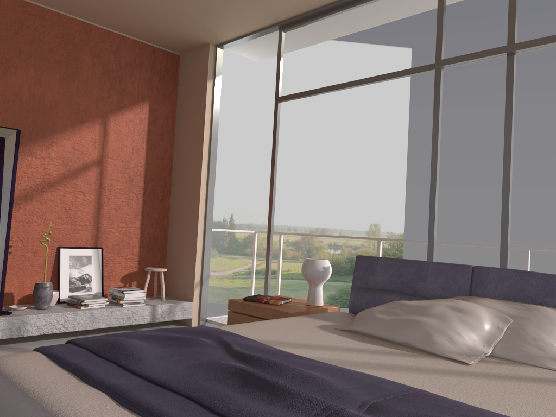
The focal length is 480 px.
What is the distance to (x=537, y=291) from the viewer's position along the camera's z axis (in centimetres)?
259

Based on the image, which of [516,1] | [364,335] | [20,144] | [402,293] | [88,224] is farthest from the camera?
[88,224]

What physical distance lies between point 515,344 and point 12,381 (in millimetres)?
2069

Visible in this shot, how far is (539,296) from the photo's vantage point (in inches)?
101

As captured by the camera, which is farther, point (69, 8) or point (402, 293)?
point (69, 8)

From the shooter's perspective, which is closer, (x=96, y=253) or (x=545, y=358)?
(x=545, y=358)

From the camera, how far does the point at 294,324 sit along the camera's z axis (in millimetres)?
2745

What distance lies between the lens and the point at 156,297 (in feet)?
17.8

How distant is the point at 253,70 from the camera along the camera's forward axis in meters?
22.6

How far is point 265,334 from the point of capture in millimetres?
2446

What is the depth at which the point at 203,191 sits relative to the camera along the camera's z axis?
5.36m

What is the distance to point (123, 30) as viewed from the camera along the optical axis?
517cm

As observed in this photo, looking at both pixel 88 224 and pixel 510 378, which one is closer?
pixel 510 378

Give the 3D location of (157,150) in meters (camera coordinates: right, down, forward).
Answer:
(-1.40, -0.67, 5.59)

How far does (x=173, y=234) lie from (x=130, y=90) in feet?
5.56

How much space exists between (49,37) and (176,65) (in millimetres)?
1465

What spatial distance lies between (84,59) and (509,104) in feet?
13.3

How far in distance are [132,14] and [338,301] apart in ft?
63.5

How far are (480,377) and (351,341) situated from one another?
668 millimetres

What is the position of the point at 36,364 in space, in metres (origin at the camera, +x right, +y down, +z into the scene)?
(-0.87, 0.56, 1.74)

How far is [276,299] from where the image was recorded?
11.7 ft

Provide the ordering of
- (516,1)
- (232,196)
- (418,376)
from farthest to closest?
(232,196) → (516,1) → (418,376)

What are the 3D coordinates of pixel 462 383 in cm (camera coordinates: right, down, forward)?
(69, 65, 180)
